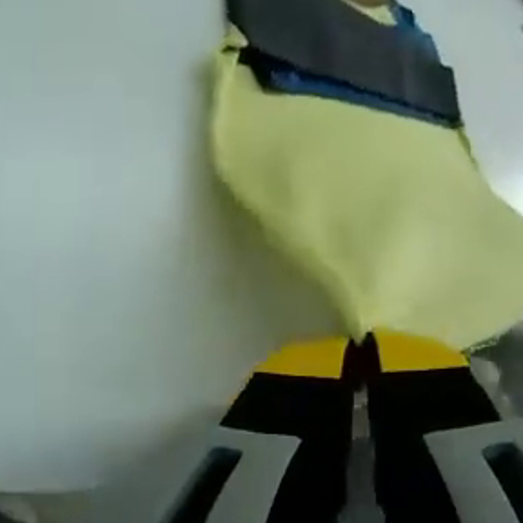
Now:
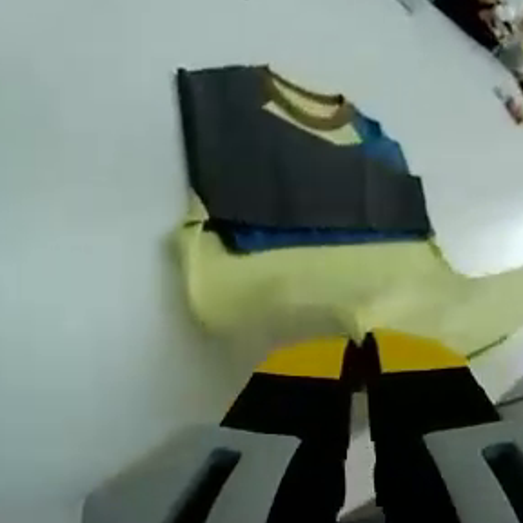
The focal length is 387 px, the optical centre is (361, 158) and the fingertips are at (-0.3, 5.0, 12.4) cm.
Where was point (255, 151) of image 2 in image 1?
[294, 3]
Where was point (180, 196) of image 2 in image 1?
[217, 28]
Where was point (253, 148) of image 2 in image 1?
[293, 0]
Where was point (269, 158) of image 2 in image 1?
[309, 12]
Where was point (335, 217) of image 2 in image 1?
[370, 79]
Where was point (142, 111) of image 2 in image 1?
out of view
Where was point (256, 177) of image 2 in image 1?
[295, 26]
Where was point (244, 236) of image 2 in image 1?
[279, 75]
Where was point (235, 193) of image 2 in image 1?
[273, 34]
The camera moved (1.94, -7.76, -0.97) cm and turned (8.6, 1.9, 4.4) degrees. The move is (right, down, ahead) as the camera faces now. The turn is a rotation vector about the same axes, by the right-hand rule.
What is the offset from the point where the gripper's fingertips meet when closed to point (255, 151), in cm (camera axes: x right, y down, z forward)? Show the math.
Match in image 1: (294, 3)
Lens distortion: too large to triangulate
Depth ≈ 35.4 cm
Right of the camera ≈ -10.0 cm
Down from the camera ≈ -0.6 cm
From the fingertips = (right, down, depth) - fingertips = (-10.0, -0.6, 35.4) - (-0.3, 5.0, 12.4) = (-9.7, -5.6, 23.0) cm
Would the fingertips close on that exact spot? no
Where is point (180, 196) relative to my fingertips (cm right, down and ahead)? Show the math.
Match in image 1: (217, 28)
Lens distortion: too large to triangulate
Depth ≈ 27.7 cm
Right of the camera ≈ -14.1 cm
Down from the camera ≈ 3.0 cm
From the fingertips = (right, down, depth) - fingertips = (-14.1, 3.0, 27.7) - (-0.3, 5.0, 12.4) = (-13.8, -2.0, 15.3) cm
Would the fingertips close on that exact spot? no
